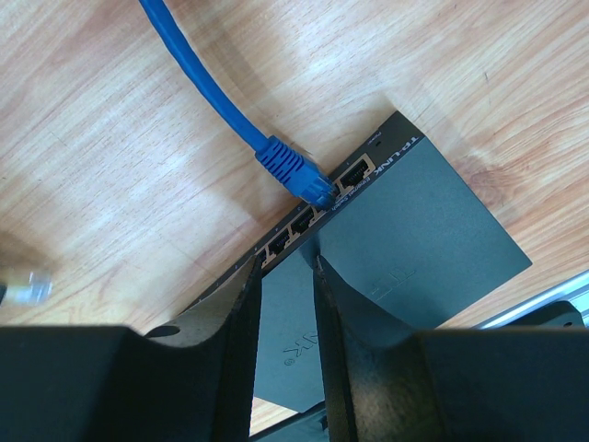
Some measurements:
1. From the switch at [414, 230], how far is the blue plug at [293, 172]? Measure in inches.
2.2 inches
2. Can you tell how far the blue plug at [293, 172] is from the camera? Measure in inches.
5.2 inches
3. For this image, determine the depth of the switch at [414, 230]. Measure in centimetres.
14.5 centimetres
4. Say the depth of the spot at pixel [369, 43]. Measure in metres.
0.125 metres
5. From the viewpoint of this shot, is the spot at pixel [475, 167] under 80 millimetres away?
no
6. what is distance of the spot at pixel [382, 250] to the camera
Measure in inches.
5.9 inches
